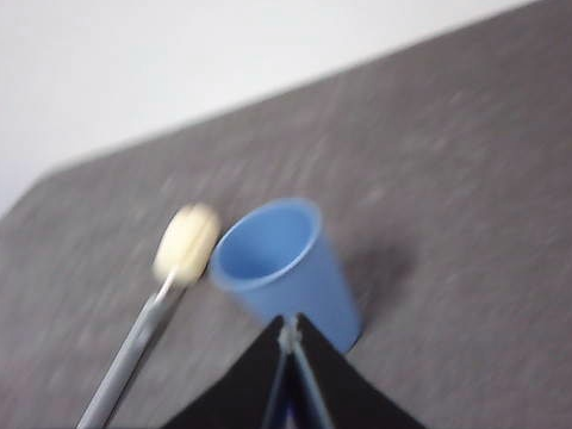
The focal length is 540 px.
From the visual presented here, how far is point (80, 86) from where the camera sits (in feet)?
3.072

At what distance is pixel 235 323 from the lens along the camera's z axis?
1.573 ft

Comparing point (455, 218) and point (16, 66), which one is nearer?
point (455, 218)

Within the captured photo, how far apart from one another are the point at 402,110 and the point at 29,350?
506 millimetres

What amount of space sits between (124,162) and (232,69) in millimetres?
253

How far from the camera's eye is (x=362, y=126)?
632mm

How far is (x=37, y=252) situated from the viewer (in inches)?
32.04

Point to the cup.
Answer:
(284, 266)

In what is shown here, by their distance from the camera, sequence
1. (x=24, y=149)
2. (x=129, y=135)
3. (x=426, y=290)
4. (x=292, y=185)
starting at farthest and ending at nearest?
1. (x=24, y=149)
2. (x=129, y=135)
3. (x=292, y=185)
4. (x=426, y=290)

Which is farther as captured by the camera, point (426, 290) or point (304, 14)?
point (304, 14)

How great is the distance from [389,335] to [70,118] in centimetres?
80.8

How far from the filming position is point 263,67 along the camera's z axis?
828 mm

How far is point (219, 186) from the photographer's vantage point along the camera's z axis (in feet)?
2.275

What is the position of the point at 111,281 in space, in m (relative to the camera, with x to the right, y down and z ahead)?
(-0.209, 0.081, 0.644)

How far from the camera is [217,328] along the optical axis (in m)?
0.487

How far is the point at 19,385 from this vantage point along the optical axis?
22.35 inches

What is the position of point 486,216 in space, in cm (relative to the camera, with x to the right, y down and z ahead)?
(16.1, 0.1, 43.1)

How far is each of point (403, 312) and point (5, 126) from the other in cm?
93.2

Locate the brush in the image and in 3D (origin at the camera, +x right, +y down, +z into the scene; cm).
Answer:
(163, 298), at (-12.1, 8.4, 53.3)
